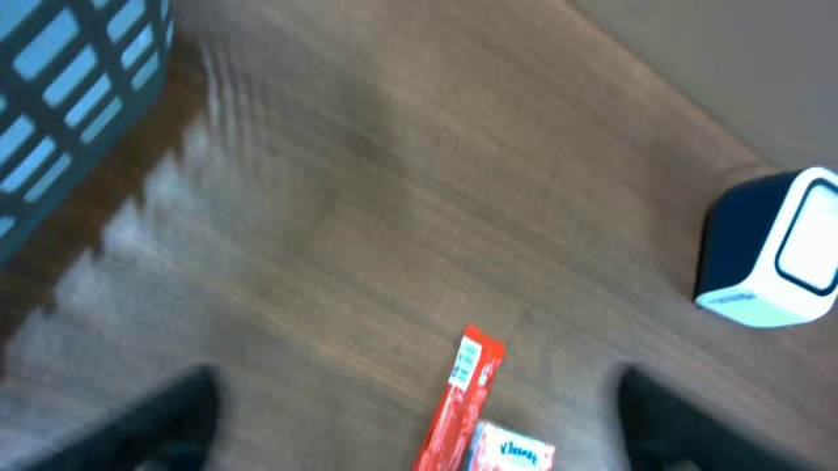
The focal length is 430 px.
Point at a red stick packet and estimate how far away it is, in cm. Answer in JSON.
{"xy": [481, 352], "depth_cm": 30.5}
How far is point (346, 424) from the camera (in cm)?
26.8
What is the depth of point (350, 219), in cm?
29.4
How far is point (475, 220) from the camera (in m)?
0.325
